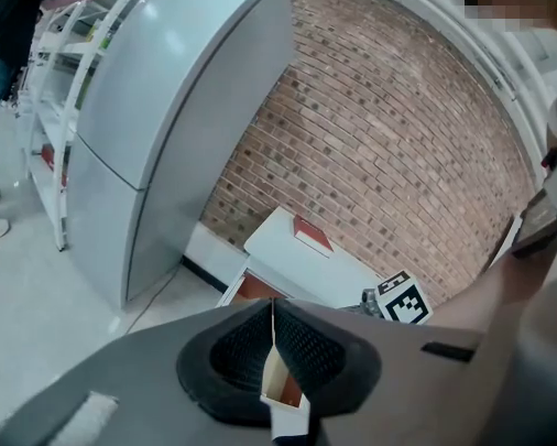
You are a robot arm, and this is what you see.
Depth check: which is nearer the camera, pixel x=163, y=78 or the brick wall at x=388, y=147?
Answer:
pixel x=163, y=78
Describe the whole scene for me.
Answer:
A tilted, wide-angle view shows a black gripper in the foreground, with a white cabinet and an open drawer behind it. A reddish-brown box-like object sits on the cabinet, and a white block with a black square pattern is nearby. A tall grey unit and white shelves stand to the left, and a brick-patterned wall fills much of the background.
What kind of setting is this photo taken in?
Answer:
It is an indoor room with a pale floor and a brick-patterned wall.
When you look at this picture and think about how far things are from the camera, which would you say is nearer, pixel x=137, y=319 or the grey cabinet at x=166, y=124?
Answer:
the grey cabinet at x=166, y=124
Where along the depth axis is the drawer at x=255, y=287, counting from the camera?
Answer:
51.8 cm
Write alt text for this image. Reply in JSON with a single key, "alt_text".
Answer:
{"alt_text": "Tilted wide-angle view past a black gripper toward a white cabinet with an open drawer, a tall grey unit and a brick wall."}
